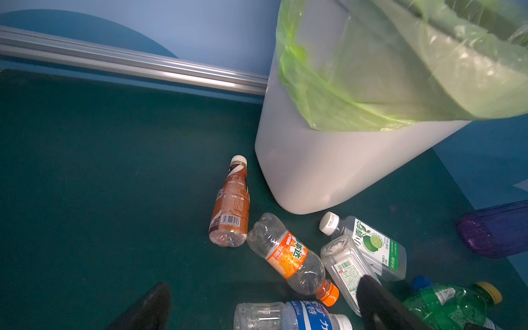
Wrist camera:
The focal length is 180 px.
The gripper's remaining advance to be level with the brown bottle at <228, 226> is 0.140 meters.
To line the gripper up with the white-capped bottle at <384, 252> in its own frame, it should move 0.224 meters right and 0.173 meters down.
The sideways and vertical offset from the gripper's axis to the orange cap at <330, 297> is 0.107 meters right and 0.183 meters down.
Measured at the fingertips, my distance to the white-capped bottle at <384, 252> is 0.331 meters.
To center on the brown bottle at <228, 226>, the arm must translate left.
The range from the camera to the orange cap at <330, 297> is 0.271 meters.
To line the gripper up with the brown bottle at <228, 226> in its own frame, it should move 0.042 meters left and 0.086 meters down.
